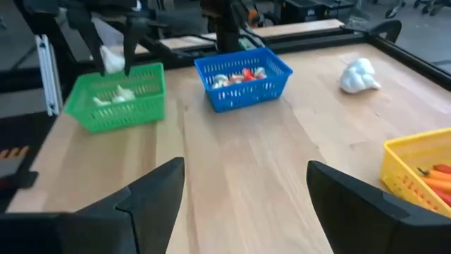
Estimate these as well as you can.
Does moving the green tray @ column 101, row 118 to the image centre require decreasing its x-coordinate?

no

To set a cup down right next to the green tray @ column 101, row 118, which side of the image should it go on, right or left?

left

